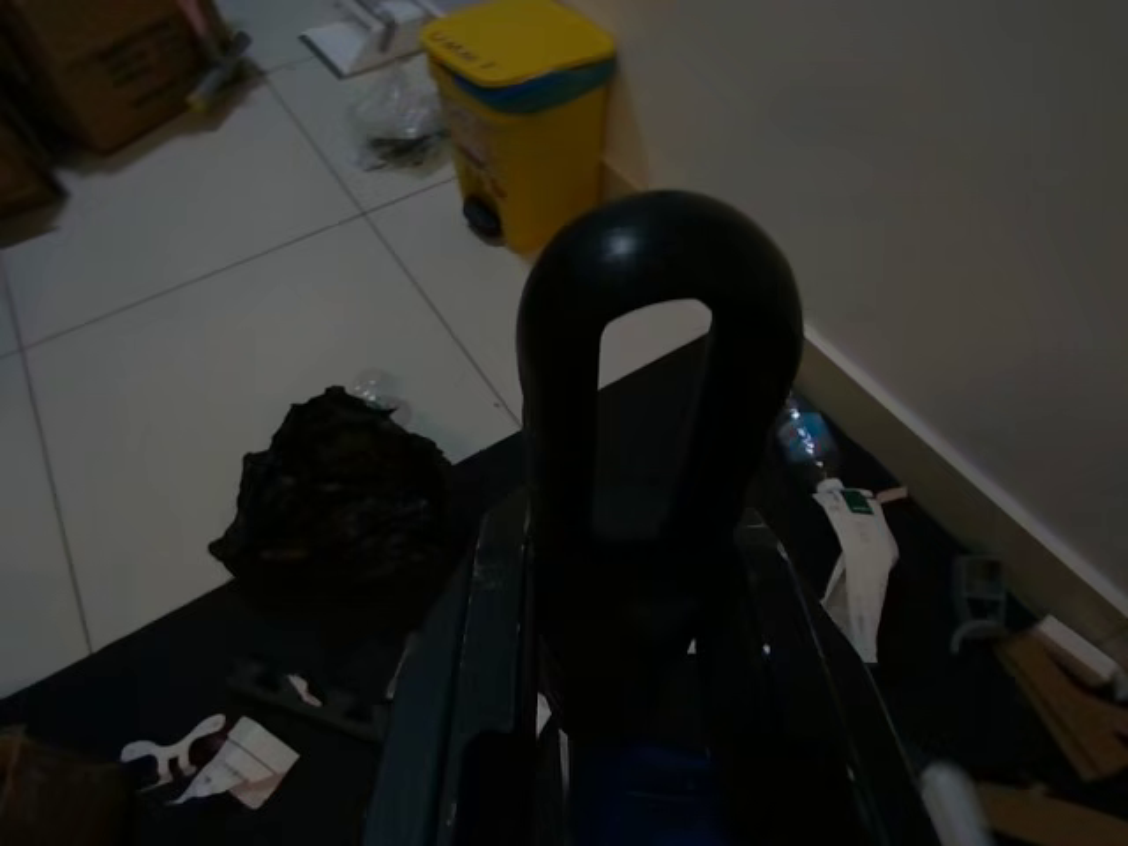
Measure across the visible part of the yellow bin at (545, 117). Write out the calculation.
True size ≈ 20.9 cm
Edges: (454, 141), (604, 103)
Apparent size = √((604 - 454)² + (141 - 103)²) = 155 px
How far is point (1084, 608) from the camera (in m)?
0.64
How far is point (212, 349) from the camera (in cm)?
91.8
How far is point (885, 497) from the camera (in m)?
0.76
